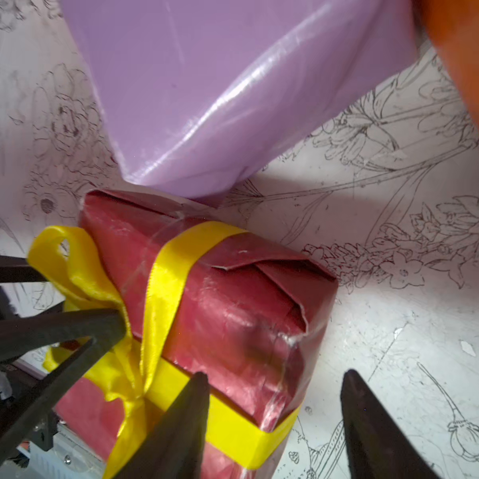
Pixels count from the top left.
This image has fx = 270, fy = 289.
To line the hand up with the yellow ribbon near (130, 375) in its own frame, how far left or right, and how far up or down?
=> left 7.1 cm and down 2.8 cm
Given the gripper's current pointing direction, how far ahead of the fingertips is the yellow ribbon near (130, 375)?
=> ~2.6 cm
